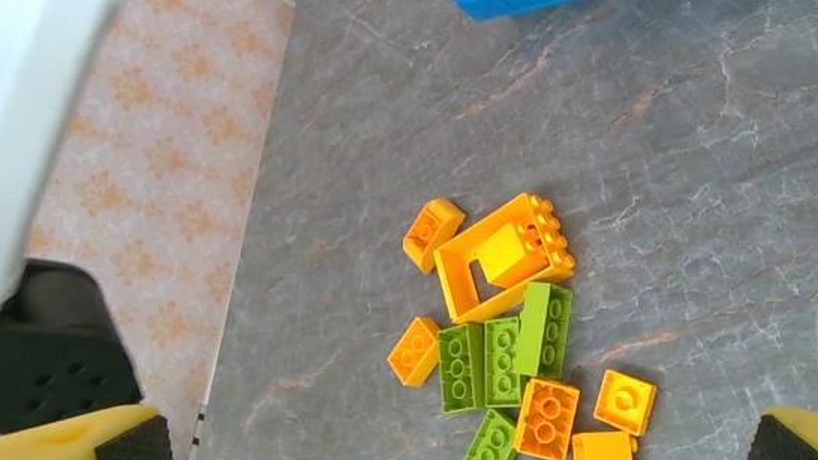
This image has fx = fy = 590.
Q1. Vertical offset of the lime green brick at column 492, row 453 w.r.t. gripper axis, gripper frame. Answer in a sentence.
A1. On the wrist cam picture, the lime green brick at column 492, row 453 is away from where the fingers aim, vertically, by 264 mm down.

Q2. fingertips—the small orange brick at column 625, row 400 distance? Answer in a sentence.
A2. Measured from the fingertips, the small orange brick at column 625, row 400 is 306 mm away.

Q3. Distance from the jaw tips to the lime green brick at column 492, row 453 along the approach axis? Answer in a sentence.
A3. Projected onto the approach axis, the distance from the fingertips to the lime green brick at column 492, row 453 comes to 230 mm.

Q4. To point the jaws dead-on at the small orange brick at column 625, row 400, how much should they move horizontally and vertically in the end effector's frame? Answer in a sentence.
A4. To center the small orange brick at column 625, row 400 on the tool axis, the gripper moves 106 mm right and 195 mm down.

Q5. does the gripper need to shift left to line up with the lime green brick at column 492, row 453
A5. No.

